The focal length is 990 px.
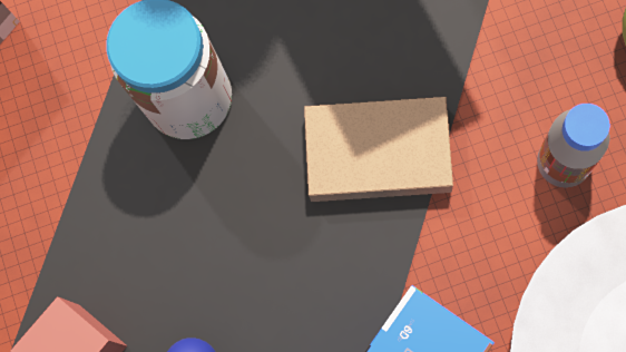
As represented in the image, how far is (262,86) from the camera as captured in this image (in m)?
0.786

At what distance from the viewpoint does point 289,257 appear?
750mm

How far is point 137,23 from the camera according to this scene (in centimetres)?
67.7

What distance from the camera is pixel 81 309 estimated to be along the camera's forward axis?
74.3cm

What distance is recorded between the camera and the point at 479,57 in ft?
2.554

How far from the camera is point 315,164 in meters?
0.743
